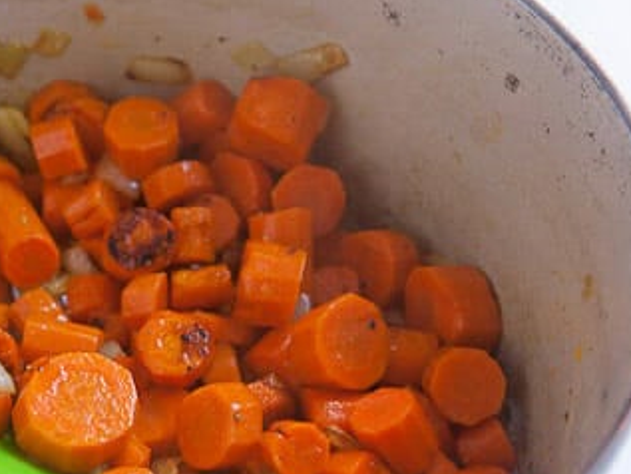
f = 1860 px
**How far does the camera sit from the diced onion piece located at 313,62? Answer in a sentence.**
Seen from the camera, the diced onion piece located at 313,62 lies at a depth of 21.9 inches.

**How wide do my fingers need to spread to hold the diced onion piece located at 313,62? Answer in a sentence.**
The span of the diced onion piece located at 313,62 from edge to edge is 0.4 inches.

